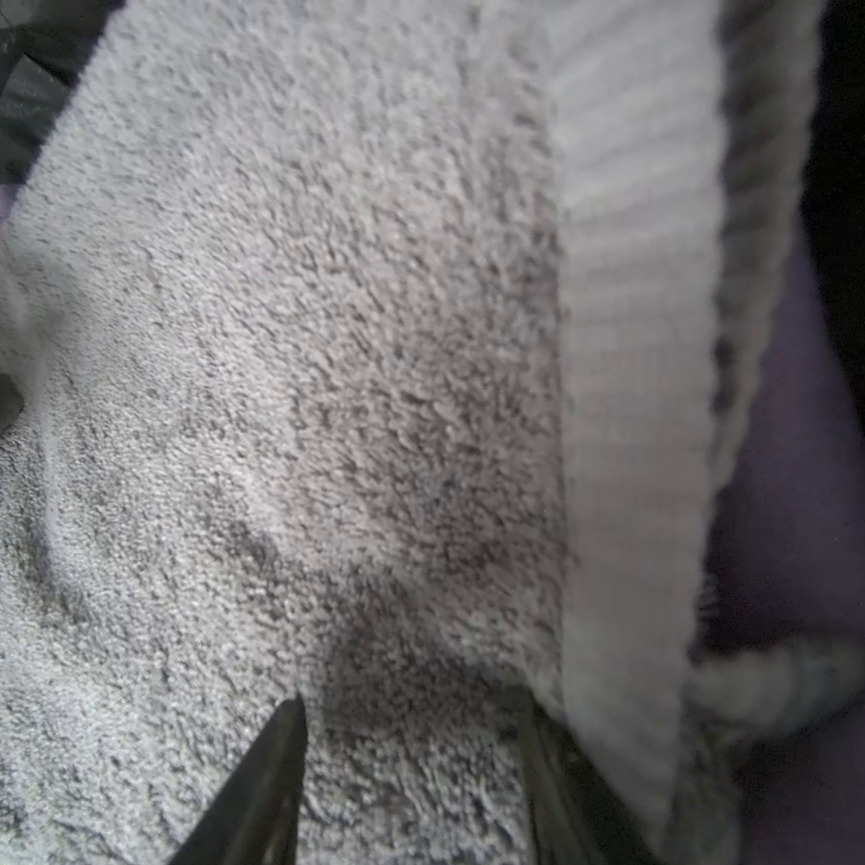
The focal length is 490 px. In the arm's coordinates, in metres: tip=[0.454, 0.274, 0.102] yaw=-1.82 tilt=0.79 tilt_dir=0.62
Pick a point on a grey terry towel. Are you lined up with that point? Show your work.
Grey terry towel: at (300, 484)
Where the gripper would land if lowered straight down: (399, 724)
Offset right in the picture ≈ -0.021 m
Offset up in the picture ≈ 0.042 m
Picture right, in the arm's axes = (cos(yaw), sin(yaw)) = (cos(-1.82), sin(-1.82)) = (-0.247, -0.969)
Picture up, in the arm's axes = (-sin(yaw), cos(yaw)) = (0.969, -0.247)
Move = offset right · picture right + offset up · picture up = -0.021 · (-0.247, -0.969) + 0.042 · (0.969, -0.247) = (0.046, 0.010) m
Target = tip + move = (0.454, 0.274) + (0.046, 0.010) = (0.500, 0.284) m
Length of the move = √(0.046² + 0.010²) = 0.047 m
Lined up (within 0.02 m)? 0.047 ≥ 0.02, so no
